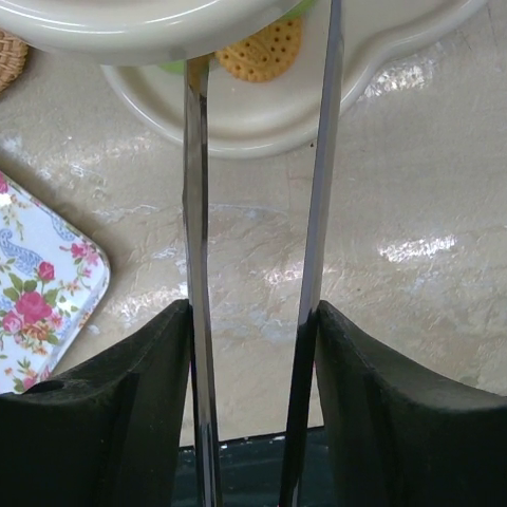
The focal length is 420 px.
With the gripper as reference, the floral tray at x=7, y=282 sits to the left.
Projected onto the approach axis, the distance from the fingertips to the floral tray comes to 8.9 cm.
